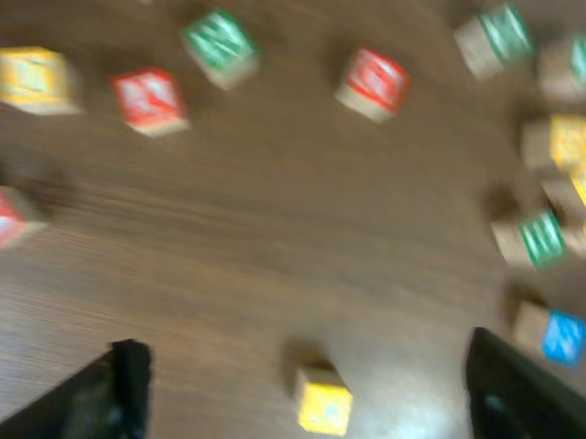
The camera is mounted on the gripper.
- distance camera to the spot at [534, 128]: 31 cm
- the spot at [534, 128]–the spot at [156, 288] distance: 31 cm
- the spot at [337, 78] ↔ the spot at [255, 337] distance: 20 cm
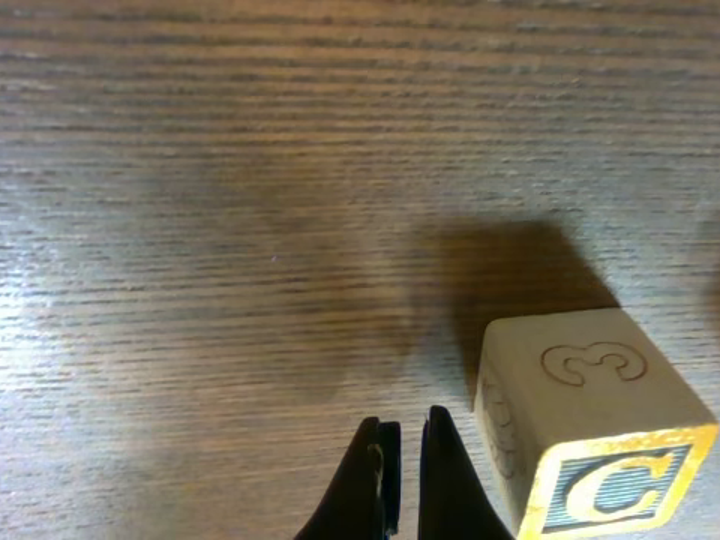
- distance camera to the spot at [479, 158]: 8 cm
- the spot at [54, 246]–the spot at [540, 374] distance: 8 cm
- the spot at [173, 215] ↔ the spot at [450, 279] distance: 5 cm
